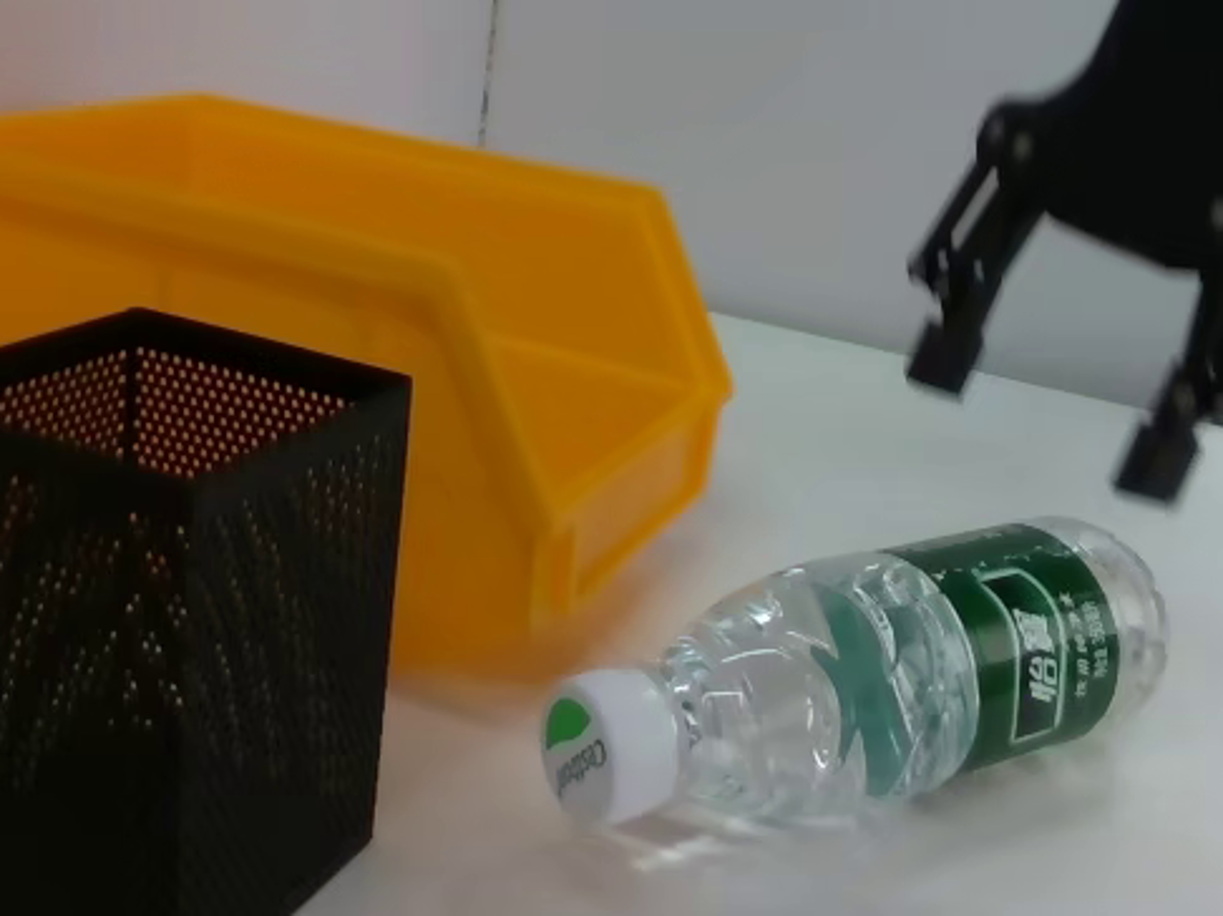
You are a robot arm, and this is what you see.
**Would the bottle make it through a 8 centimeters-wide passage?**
Yes

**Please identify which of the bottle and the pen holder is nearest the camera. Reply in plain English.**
I'd say the pen holder.

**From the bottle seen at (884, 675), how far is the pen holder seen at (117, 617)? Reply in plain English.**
~17.6 centimeters

